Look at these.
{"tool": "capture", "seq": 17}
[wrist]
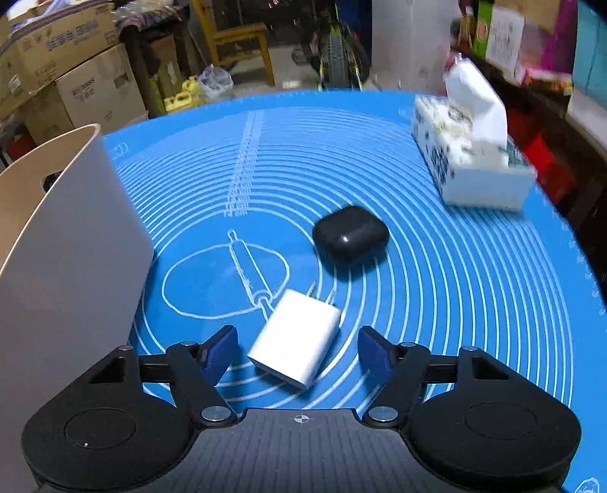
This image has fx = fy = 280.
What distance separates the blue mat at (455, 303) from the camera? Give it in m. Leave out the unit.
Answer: 0.172
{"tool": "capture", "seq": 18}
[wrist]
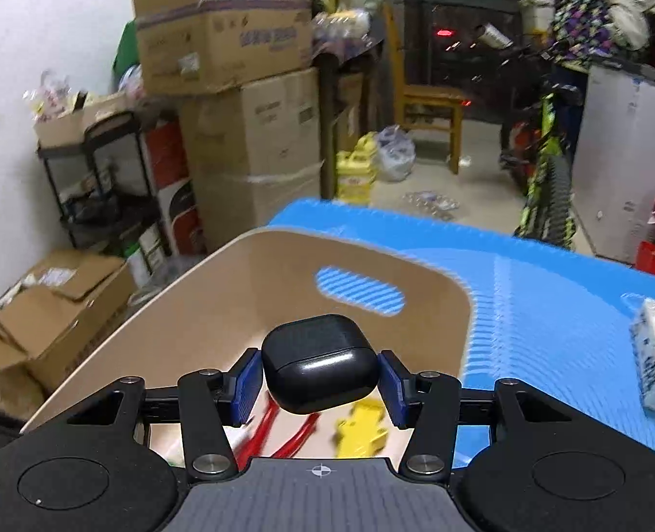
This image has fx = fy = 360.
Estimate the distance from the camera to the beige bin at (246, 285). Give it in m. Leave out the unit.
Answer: 0.324
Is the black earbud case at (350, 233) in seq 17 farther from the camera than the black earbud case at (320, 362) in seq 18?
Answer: yes
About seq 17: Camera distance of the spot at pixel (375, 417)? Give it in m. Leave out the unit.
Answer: 0.057
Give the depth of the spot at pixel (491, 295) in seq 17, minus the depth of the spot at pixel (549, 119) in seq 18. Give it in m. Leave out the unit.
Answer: -0.826
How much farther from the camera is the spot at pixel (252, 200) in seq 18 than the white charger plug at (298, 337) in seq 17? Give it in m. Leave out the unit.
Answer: 0.848
